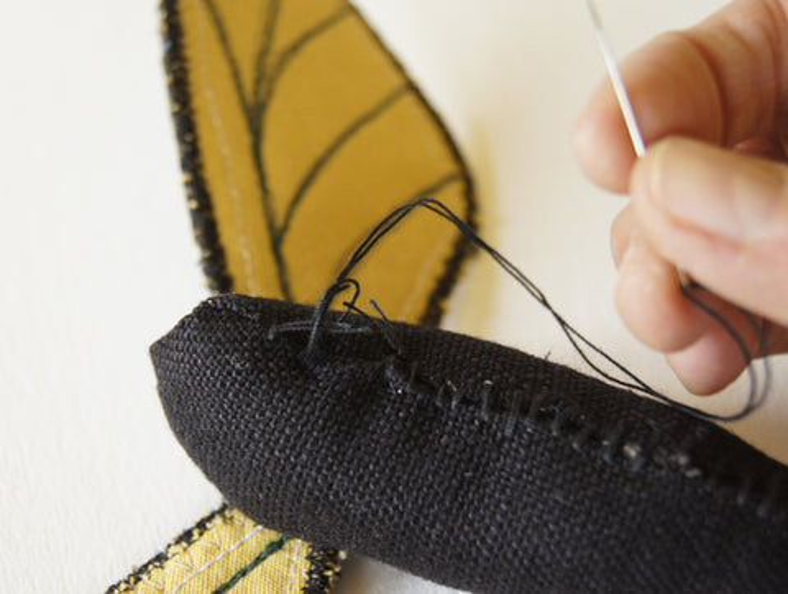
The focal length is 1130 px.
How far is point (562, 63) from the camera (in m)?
0.241
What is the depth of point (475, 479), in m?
0.151
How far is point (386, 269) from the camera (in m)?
0.210
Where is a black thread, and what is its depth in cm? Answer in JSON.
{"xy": [567, 328], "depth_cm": 18.5}
